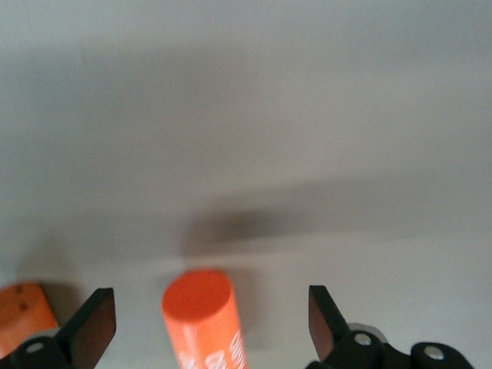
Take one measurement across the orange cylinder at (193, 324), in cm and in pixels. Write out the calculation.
Physical size ≈ 4.4 cm
Edges: (167, 329), (238, 316)
Apparent size = √((238 - 167)² + (329 - 316)²) = 72 px
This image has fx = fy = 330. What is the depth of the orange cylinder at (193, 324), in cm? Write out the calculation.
Depth = focal length × physical size / apparent size = 330 × 4.4 / 72 = 20.2 cm
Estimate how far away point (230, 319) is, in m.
0.202
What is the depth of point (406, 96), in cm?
16.7
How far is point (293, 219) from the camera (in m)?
0.204
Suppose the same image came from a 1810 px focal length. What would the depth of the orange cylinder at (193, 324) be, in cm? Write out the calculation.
Depth = focal length × physical size / apparent size = 1810 × 4.4 / 72 = 110.6 cm
